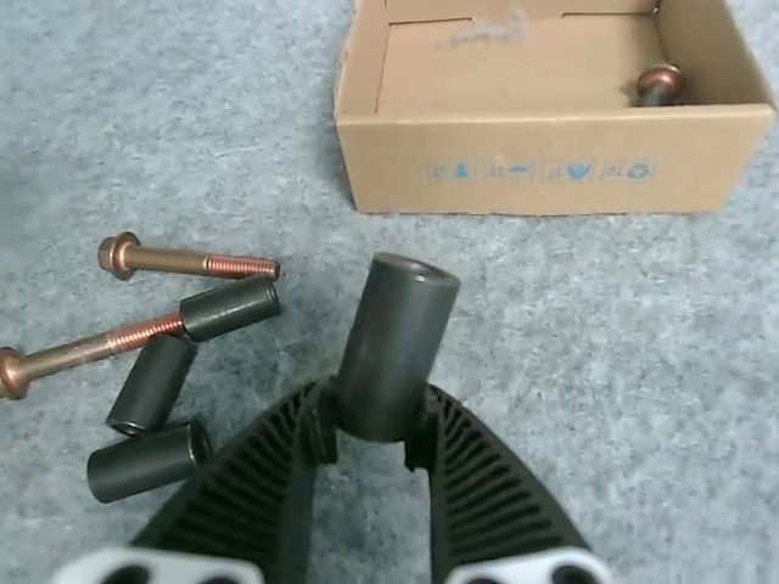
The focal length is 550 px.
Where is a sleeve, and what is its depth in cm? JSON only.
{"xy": [392, 346], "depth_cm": 11.0}
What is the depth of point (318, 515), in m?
0.174
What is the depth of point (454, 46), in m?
0.308
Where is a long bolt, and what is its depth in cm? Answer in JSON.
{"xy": [74, 353], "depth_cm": 20.8}
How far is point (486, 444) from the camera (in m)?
0.104
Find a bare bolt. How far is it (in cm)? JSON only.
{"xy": [184, 260], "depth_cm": 22.6}
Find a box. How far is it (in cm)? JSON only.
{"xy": [548, 166], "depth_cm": 21.1}
